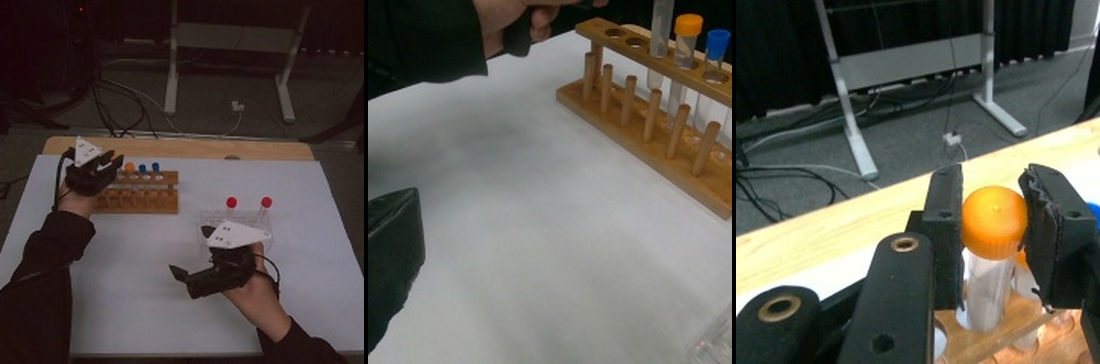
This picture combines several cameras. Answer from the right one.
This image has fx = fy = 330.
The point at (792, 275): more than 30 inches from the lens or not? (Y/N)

N.

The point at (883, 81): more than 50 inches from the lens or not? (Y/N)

Y.

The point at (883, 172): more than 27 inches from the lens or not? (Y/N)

Y.

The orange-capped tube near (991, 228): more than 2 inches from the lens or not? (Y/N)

Y.

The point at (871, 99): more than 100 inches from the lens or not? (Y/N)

N.

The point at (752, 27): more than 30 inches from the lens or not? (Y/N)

Y.

